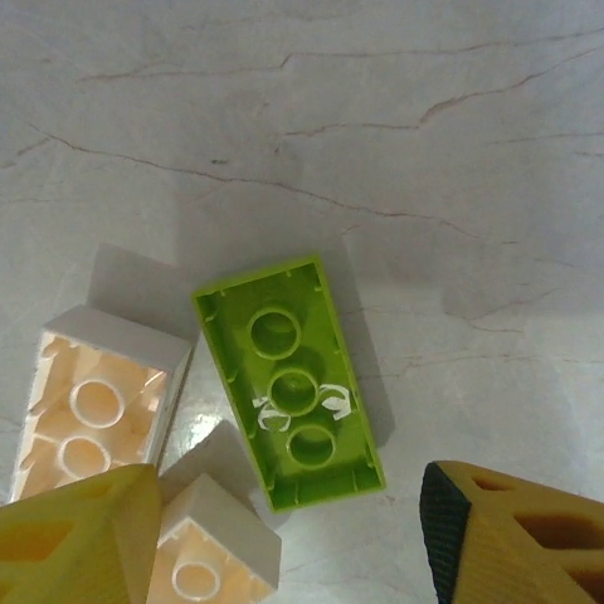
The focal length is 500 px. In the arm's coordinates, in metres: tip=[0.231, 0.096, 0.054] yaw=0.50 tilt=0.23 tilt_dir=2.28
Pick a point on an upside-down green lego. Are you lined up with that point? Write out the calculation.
Upside-down green lego: at (290, 384)
Spot straight below the gripper: (296, 413)
Gap right in the image ≈ -0.002 m
Gap up in the image ≈ 0.006 m
Image right, in the arm's axes = (cos(yaw), sin(yaw)) = (cos(0.50), sin(0.50)) = (0.878, 0.479)
Image up, in the arm's axes = (-sin(yaw), cos(yaw)) = (-0.479, 0.878)
Move = gap right · image right + gap up · image up = -0.002 · (0.878, 0.479) + 0.006 · (-0.479, 0.878) = (-0.005, 0.004) m
New position = tip + move = (0.231, 0.096) + (-0.005, 0.004) = (0.226, 0.100) m
Length of the move = √((-0.005)² + 0.004²) = 0.006 m
Lined up (within 0.02 m)? 0.006 < 0.02, so yes
